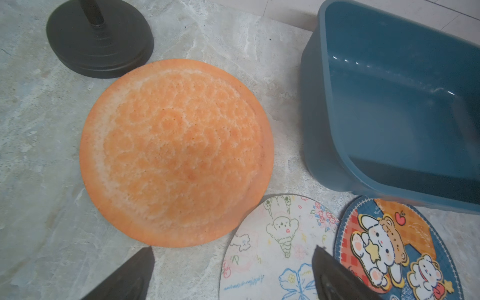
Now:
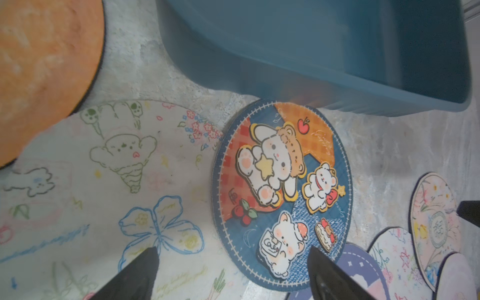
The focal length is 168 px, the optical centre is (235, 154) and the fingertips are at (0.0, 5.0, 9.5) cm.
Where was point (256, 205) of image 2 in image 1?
[369, 285]
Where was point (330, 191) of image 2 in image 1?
[436, 285]
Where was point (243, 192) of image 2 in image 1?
[358, 271]
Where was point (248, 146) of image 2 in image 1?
[358, 232]
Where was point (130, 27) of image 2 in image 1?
[282, 150]
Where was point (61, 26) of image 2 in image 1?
[257, 155]
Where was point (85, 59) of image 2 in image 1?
[265, 172]
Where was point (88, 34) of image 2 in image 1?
[267, 158]
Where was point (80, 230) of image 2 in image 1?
[259, 278]
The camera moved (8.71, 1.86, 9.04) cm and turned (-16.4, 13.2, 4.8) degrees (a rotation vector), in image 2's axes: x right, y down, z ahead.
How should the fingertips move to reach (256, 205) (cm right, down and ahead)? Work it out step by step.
Same point in image 1: (369, 285)
Lens distortion: small
With the camera's turn undone = (369, 285) rotated by (16.4, -13.2, -4.8) degrees = (308, 203)
Shift in x = 308 - 256 = 52 px
Pixels from centre = 308 - 235 = 73 px
Depth = (focal length * move right - pixels from centre * move ahead) / shift = (168 * 8.71 - 73 * 9.04) / 52 = (1463.28 - 659.92) / 52 = 803.36 / 52 = 15.4 cm
Right of the camera ~ 2.0 cm
Down from the camera ~ 4.4 cm
Offset = (right, down, depth) - fingertips = (2.0, 4.4, 15.4) - (0.0, 5.0, 9.5) = (2.0, -0.6, 5.9) cm
Between the fingers? no
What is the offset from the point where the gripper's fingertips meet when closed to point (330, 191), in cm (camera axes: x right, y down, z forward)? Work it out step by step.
Same point in image 1: (436, 285)
Lens distortion: small, but non-square pixels can throw off triangulation
Depth by eye ~ 19.0 cm
Right of the camera ~ 10.8 cm
Down from the camera ~ 4.0 cm
Offset = (right, down, depth) - fingertips = (10.8, 4.0, 19.0) - (0.0, 5.0, 9.5) = (10.8, -1.0, 9.5) cm
Between the fingers? no
